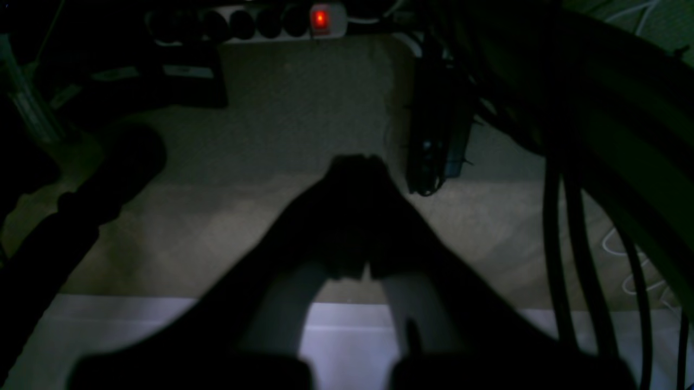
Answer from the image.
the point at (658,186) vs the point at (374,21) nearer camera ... The point at (658,186)
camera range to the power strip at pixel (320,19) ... 41 cm
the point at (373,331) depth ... 101 cm
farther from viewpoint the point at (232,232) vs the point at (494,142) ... The point at (232,232)
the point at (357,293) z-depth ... 103 cm
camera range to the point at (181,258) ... 102 cm
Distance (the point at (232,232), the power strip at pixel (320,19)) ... 71 cm
